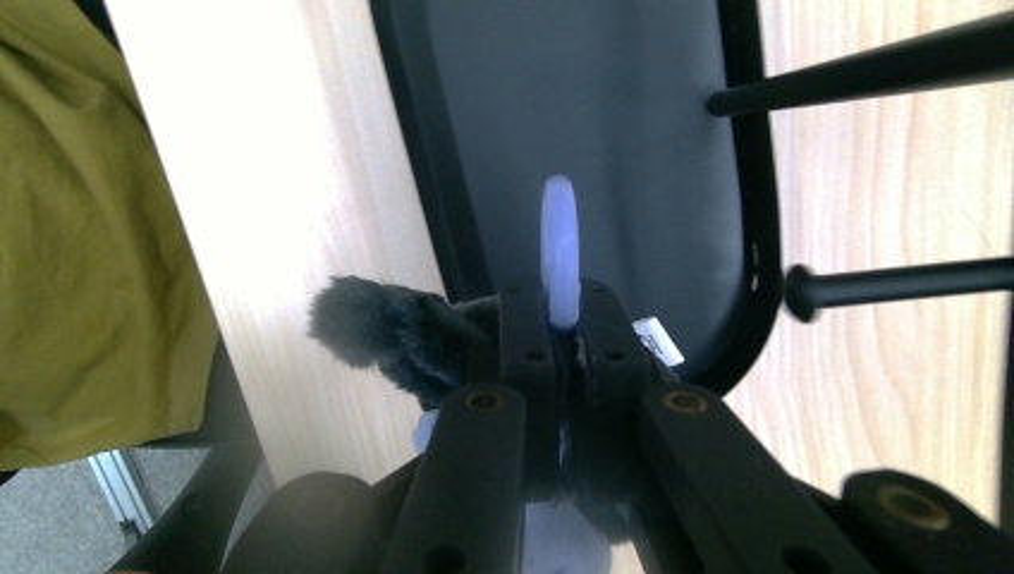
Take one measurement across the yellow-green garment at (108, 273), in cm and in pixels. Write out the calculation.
Real span ~ 29.8 cm
Edges: (108, 44), (108, 448)
Apparent span = 448 - 44 = 404 px
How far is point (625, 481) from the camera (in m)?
0.079
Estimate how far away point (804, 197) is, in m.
0.251
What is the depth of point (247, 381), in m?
0.305
